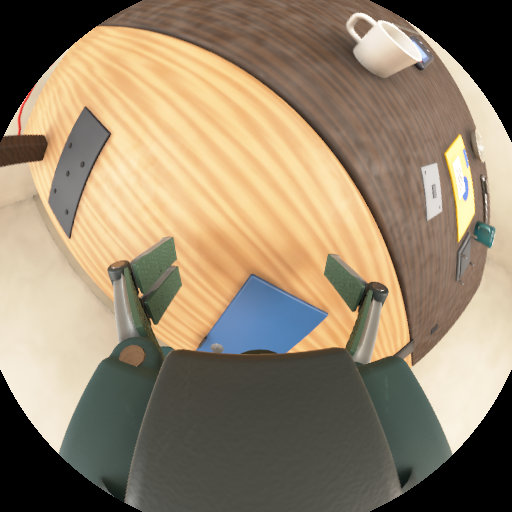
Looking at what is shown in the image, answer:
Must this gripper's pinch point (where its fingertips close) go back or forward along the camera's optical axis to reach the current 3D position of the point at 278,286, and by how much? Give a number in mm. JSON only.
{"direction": "forward", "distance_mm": 53}

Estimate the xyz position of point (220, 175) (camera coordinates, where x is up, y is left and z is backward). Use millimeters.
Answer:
(90, 40, -171)

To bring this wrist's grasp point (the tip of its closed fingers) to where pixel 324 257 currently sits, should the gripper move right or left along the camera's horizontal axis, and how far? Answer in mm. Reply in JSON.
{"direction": "right", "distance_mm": 96}

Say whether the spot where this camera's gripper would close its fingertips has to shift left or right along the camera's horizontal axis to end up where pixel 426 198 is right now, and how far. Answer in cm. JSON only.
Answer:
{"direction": "right", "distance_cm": 30.3}

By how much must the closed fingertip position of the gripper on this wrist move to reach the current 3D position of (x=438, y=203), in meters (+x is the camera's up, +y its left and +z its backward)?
(0.110, -0.357, 0.001)

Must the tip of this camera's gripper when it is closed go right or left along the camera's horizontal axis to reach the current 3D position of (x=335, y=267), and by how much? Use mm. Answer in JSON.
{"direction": "right", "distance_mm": 83}

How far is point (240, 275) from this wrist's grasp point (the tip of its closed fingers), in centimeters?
5.1

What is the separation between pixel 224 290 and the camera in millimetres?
229

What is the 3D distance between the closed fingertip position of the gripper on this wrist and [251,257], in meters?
0.036

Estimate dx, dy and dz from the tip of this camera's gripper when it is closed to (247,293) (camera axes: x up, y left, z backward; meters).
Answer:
(-0.042, 0.007, -0.047)

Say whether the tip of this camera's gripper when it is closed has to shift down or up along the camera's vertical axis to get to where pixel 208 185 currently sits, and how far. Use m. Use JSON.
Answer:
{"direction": "up", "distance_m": 0.089}

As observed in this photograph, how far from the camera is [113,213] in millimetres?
178

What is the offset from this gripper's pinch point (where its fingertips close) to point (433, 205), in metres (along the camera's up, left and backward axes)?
(0.103, -0.335, -0.002)

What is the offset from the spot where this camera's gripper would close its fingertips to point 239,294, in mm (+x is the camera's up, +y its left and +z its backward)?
(-44, 18, -48)

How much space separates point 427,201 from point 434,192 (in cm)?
3.0

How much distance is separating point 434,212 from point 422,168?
0.304ft

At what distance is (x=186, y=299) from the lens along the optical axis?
235 mm

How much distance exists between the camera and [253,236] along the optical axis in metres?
0.200

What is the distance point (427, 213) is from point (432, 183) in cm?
5.9

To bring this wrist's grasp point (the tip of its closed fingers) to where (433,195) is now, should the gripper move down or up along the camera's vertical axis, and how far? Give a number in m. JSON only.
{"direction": "up", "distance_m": 0.118}
